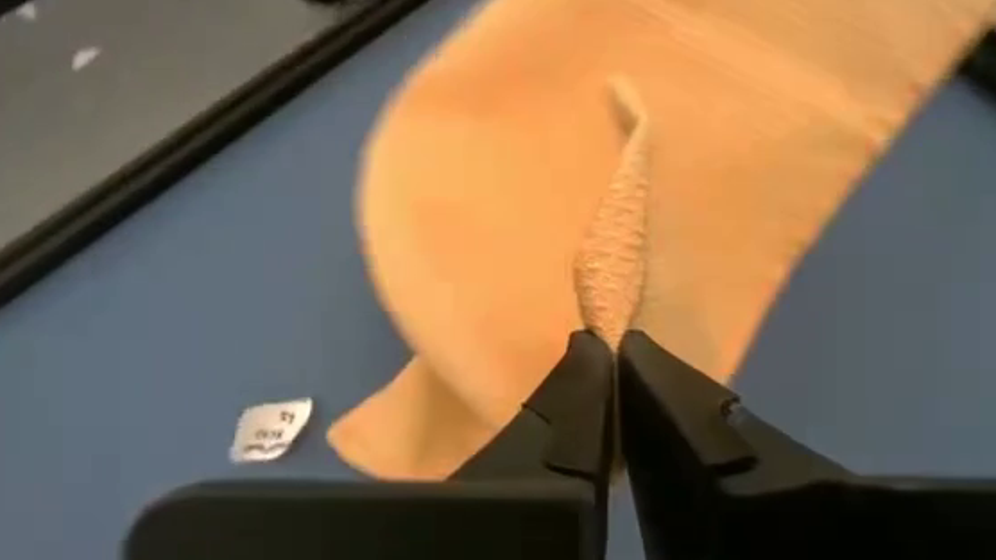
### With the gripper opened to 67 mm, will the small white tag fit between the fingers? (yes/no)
Yes.

